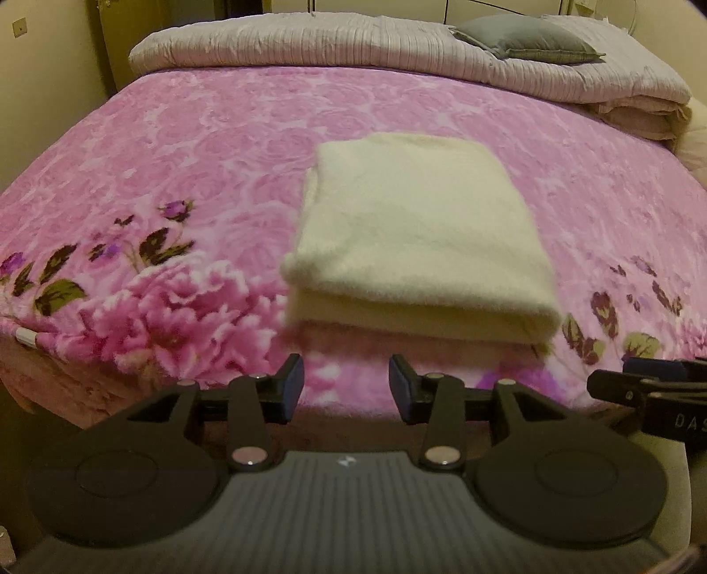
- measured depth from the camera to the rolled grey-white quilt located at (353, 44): 70.4 cm.
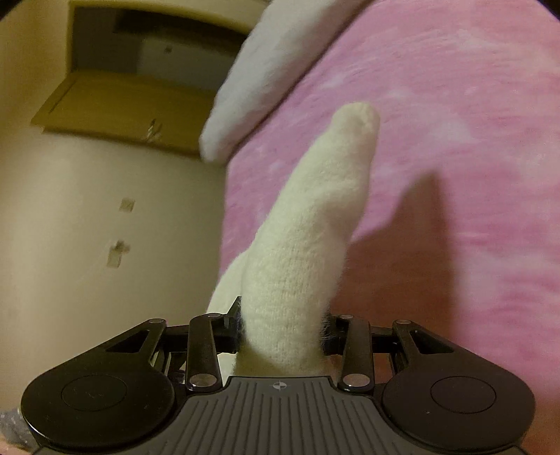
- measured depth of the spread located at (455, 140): 21.6 cm.
